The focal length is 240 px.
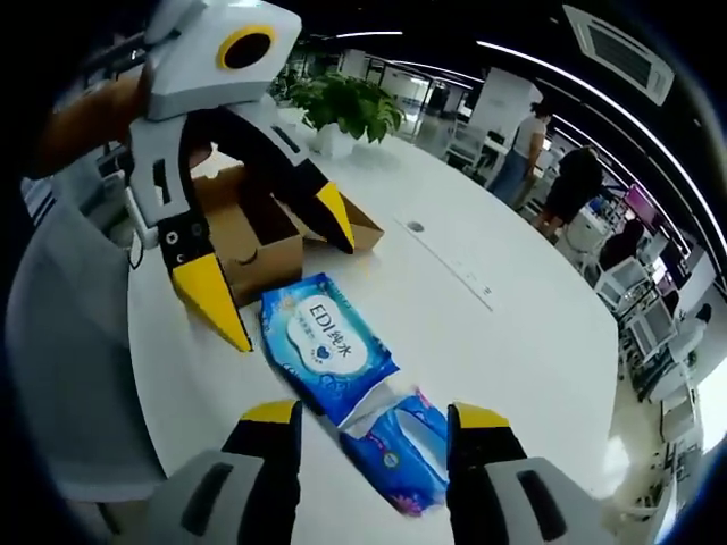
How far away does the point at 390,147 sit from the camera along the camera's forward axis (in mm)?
952

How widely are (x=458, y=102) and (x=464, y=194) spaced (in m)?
5.453

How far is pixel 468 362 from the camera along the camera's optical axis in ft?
1.095

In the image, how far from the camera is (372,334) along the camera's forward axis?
0.286m

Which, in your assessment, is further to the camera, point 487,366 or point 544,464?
point 487,366

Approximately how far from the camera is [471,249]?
534mm

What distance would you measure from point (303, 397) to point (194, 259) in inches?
8.65

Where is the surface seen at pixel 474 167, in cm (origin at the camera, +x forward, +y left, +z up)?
(268.8, -133.6, 165.5)

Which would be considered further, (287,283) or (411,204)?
(411,204)

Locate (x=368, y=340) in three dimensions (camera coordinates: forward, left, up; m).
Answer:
(0.282, 0.006, -0.058)

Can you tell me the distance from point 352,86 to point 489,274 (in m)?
0.643

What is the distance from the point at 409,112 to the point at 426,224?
598.5cm

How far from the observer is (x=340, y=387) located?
0.788 ft

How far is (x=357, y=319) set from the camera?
294 millimetres

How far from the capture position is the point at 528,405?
301 mm

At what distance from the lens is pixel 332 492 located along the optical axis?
0.615 feet

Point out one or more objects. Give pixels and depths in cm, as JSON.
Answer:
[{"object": "blue-and-white pack", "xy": [324, 346], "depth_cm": 26.5}, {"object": "brown cardboard shoe box", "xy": [259, 233], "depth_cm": 39.7}, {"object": "blue patterned pack", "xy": [398, 449], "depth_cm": 18.8}, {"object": "potted plant", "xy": [341, 108], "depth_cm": 55.0}]

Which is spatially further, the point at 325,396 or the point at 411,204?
the point at 411,204
